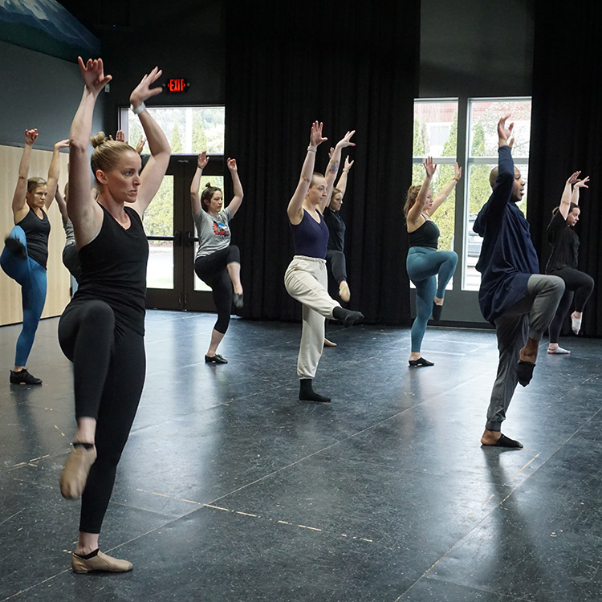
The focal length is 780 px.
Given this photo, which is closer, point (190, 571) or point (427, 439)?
point (190, 571)

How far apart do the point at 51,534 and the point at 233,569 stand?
780 mm

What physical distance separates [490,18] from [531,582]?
779cm

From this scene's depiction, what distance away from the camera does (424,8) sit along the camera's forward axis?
9234 millimetres

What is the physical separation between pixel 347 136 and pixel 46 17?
235 inches

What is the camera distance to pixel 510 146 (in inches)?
156

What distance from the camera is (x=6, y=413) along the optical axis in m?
4.84

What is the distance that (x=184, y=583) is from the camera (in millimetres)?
2570

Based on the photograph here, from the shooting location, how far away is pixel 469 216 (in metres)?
9.54

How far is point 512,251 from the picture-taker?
3.96m

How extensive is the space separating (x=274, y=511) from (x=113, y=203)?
1478 millimetres

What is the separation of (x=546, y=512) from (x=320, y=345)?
2234mm

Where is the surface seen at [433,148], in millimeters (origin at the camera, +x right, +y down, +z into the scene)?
(1643, -1881, 9641)

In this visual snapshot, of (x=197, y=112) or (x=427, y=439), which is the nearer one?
(x=427, y=439)

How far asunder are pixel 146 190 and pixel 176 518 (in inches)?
52.4

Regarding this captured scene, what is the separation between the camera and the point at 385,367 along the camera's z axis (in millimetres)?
6637

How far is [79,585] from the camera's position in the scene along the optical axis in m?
2.55

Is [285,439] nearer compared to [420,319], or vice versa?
[285,439]

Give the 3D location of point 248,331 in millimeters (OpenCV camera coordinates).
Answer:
(-600, 343, 8891)

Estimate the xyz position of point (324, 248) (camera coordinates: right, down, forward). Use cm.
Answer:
(16, -35, 515)

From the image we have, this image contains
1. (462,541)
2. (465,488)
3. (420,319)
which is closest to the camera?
(462,541)

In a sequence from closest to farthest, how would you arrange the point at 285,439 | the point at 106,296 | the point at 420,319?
the point at 106,296 < the point at 285,439 < the point at 420,319

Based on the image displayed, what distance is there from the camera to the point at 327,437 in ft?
14.5
